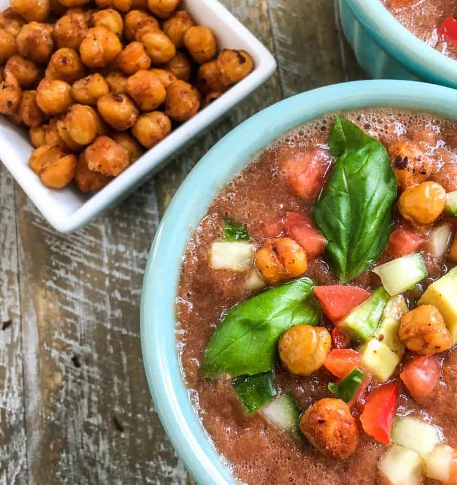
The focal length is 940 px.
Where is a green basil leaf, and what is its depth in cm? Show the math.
Pixel: (357, 201)
Edge pixels: (352, 278), (358, 127)
Size in the image = sqrt((358 - 352)^2 + (278 - 127)^2) = 151 px
Real size: about 3.2 cm
Distance = focal length * real size / size in the image = 940 * 3.2 / 151 = 19.9 cm
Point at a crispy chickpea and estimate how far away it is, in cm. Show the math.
Pixel: (330, 428)
Edge pixels: (314, 403), (350, 455)
Size in the image = sqrt((350 - 314)^2 + (455 - 403)^2) = 63 px
Real size: about 1.3 cm
Distance = focal length * real size / size in the image = 940 * 1.3 / 63 = 19.4 cm
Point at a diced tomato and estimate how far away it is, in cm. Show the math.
Pixel: (380, 412)
Edge pixels: (374, 439), (386, 384)
Size in the image = sqrt((386 - 374)^2 + (439 - 384)^2) = 56 px
Real size: about 1.1 cm
Distance = focal length * real size / size in the image = 940 * 1.1 / 56 = 18.5 cm
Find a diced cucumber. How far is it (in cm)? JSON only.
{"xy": [402, 273], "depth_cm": 19.4}
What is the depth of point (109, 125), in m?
0.235
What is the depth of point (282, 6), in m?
0.248
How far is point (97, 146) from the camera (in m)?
0.226
